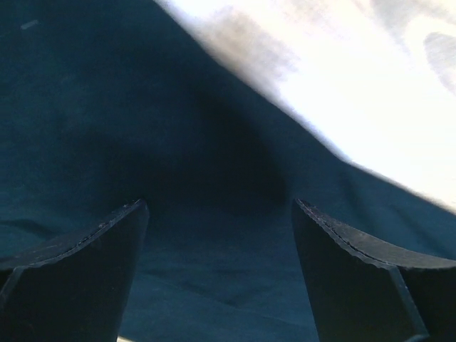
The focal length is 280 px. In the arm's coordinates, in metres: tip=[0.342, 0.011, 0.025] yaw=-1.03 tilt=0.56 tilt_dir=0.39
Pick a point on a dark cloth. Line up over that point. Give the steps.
Dark cloth: at (107, 107)
Where the gripper would land: (218, 198)
Error right in the image ≈ -0.052 m
Error up in the image ≈ 0.052 m
Image right, in the arm's axes = (cos(yaw), sin(yaw)) = (cos(-1.03), sin(-1.03)) = (0.515, -0.857)
Image up, in the arm's axes = (-sin(yaw), cos(yaw)) = (0.857, 0.515)
Move = error right × image right + error up × image up = -0.052 × (0.515, -0.857) + 0.052 × (0.857, 0.515) = (0.018, 0.071) m
Target = tip + move = (0.342, 0.011) + (0.018, 0.071) = (0.360, 0.082) m
Length of the move = √(0.018² + 0.071²) = 0.073 m
Already lined up (within 0.02 m)? 0.073 ≥ 0.02, so no
